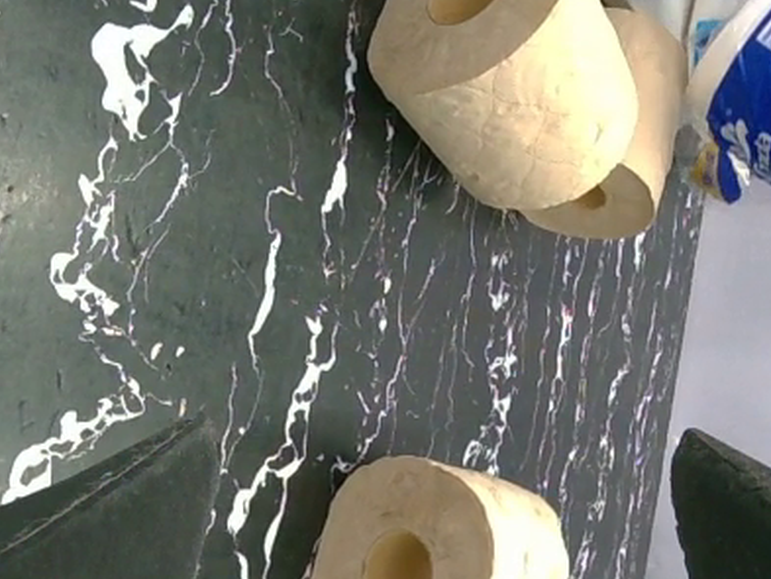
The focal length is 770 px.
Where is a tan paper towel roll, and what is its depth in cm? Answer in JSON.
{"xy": [495, 53], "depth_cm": 34.1}
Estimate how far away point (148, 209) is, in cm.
29.3
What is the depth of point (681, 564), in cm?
103.1
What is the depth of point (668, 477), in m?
1.012
